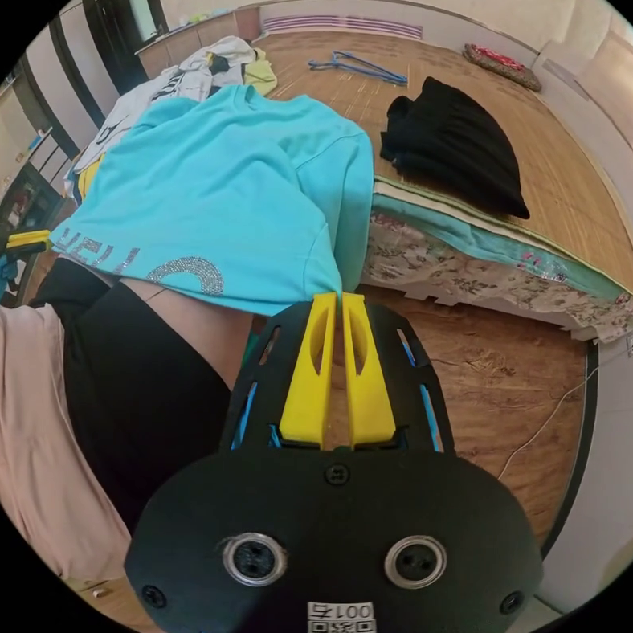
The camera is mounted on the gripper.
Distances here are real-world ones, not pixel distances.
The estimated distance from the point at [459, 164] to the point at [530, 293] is 44.9 centimetres.
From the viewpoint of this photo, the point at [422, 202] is 32.0 centimetres away.
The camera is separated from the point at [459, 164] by 26.4 centimetres.
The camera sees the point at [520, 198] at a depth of 25.6 centimetres.
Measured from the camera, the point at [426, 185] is 31.8 centimetres away.
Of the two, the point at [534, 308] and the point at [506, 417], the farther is the point at [506, 417].
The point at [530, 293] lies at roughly 44.5 centimetres from the camera.
